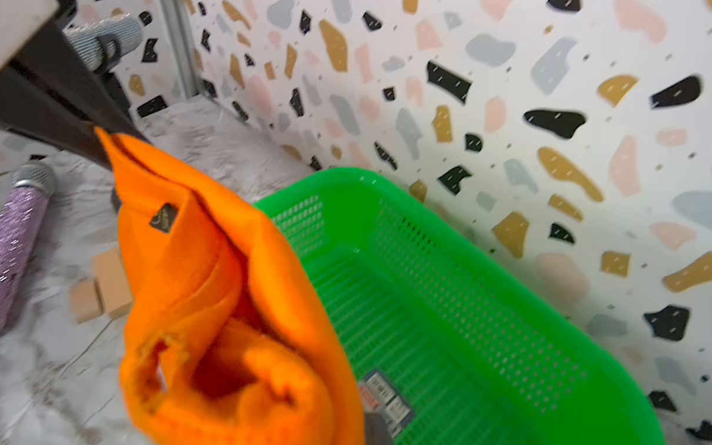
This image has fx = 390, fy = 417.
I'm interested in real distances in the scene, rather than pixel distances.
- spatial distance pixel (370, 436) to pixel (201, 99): 0.744 m
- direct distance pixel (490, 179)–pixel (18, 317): 0.523 m
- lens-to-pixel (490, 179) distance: 0.418 m
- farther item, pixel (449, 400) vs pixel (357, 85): pixel (357, 85)
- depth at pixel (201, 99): 0.722 m
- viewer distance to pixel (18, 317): 0.418 m
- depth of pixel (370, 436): 0.085 m
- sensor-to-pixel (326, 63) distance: 0.502 m
